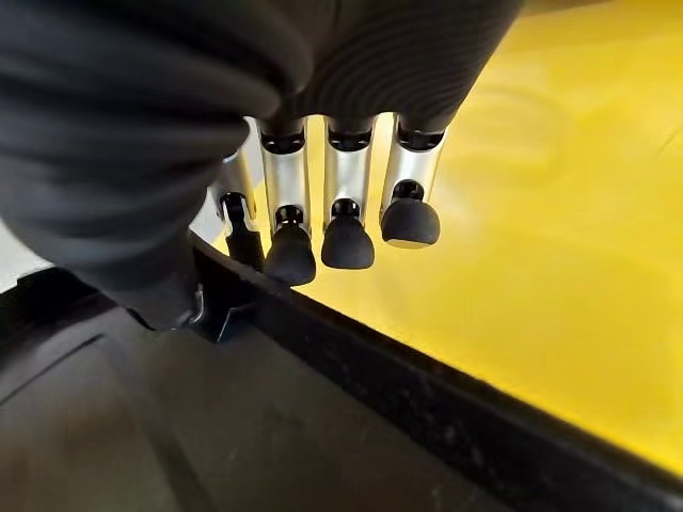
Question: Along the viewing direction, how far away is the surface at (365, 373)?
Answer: around 0.07 metres

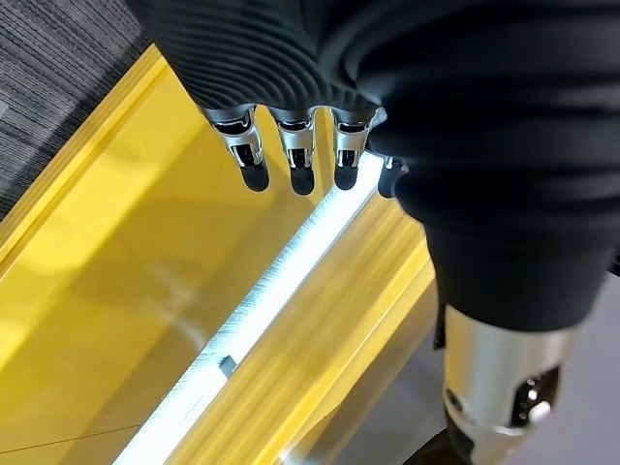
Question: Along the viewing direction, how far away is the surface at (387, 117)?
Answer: around 0.06 metres

